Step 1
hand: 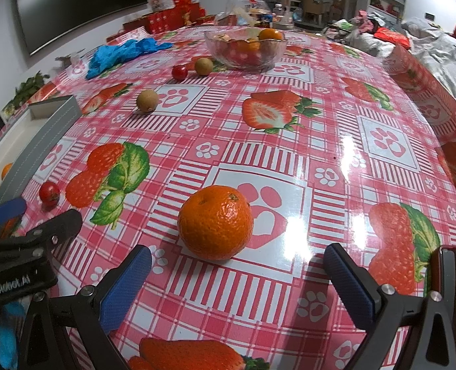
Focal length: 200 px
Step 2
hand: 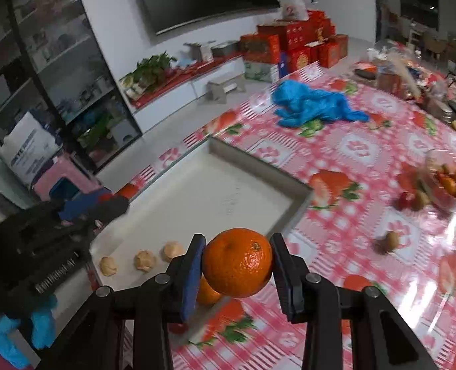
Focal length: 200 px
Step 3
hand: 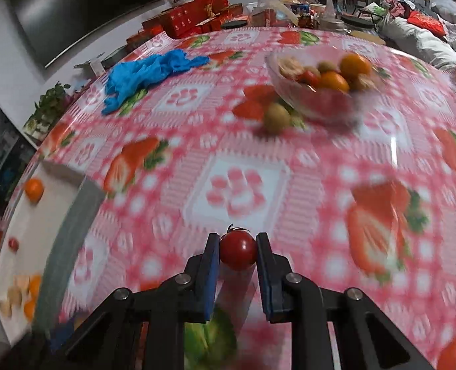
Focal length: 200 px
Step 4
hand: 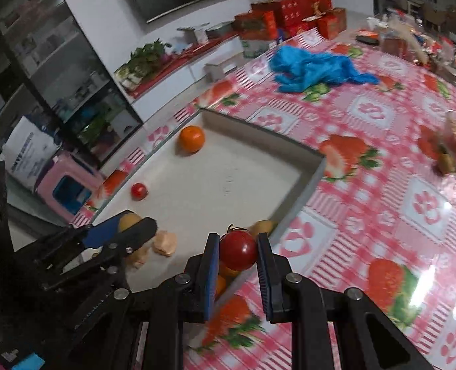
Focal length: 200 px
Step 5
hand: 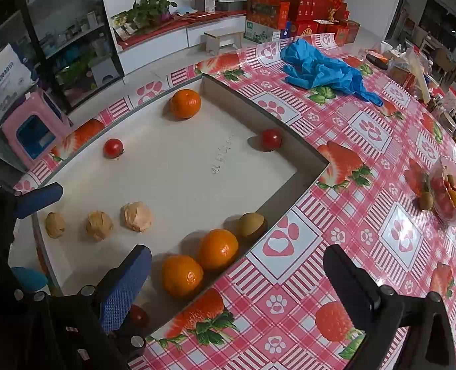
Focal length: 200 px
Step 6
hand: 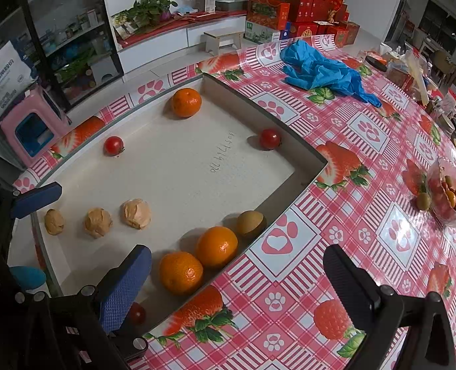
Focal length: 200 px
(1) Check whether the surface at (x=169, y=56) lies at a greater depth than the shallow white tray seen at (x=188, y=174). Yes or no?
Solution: Yes.
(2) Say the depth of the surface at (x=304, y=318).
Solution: 14.9 cm.
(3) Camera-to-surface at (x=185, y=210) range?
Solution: 19.6 cm.
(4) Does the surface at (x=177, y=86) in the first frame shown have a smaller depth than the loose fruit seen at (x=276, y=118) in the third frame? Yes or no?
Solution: No.
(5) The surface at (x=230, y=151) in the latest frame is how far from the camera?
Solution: 23.0 cm.
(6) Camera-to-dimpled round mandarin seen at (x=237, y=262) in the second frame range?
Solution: 9.1 cm.
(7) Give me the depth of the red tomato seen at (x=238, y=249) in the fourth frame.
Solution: 10.9 cm.
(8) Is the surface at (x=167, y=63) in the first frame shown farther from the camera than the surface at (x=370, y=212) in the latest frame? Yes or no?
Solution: Yes.
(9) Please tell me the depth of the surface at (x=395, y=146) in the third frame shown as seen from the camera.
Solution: 14.8 cm.
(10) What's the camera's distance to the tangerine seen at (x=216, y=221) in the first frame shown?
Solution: 8.9 cm.
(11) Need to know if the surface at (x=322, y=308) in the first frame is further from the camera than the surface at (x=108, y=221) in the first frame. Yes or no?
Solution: No.
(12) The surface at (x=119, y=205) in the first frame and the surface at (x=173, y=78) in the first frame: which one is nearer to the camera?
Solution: The surface at (x=119, y=205) in the first frame.
